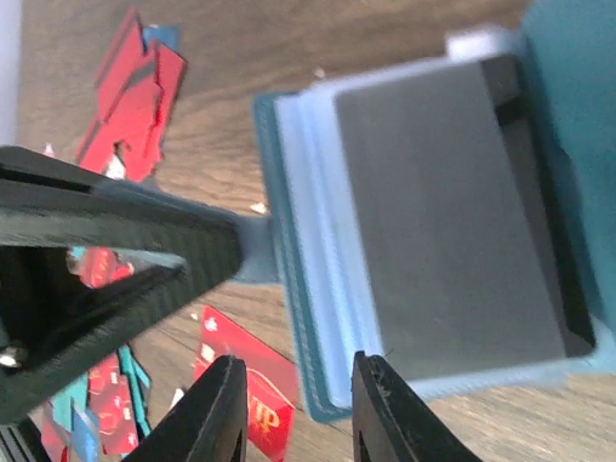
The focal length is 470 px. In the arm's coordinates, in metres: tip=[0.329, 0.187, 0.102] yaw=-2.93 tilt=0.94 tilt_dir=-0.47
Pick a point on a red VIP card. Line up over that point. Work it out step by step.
Red VIP card: pixel (273, 387)
Where the gripper would land: (417, 354)
Gap right in the picture ≈ -0.114 m
Gap up in the picture ≈ -0.039 m
Picture right, in the arm's axes = (cos(yaw), sin(yaw)) = (cos(-2.93), sin(-2.93)) = (-0.978, -0.210)
Picture up, in the arm's axes = (-sin(yaw), cos(yaw)) = (0.210, -0.978)
Move = gap right * picture right + gap up * picture up = -0.114 * (-0.978, -0.210) + (-0.039) * (0.210, -0.978) = (0.103, 0.062) m
Goal = tip + move = (0.329, 0.187) + (0.103, 0.062) = (0.432, 0.249) m
Distance to move = sqrt(0.103^2 + 0.062^2) = 0.120 m
Lined up before moving (within 0.02 m)? 0.120 >= 0.02, so no
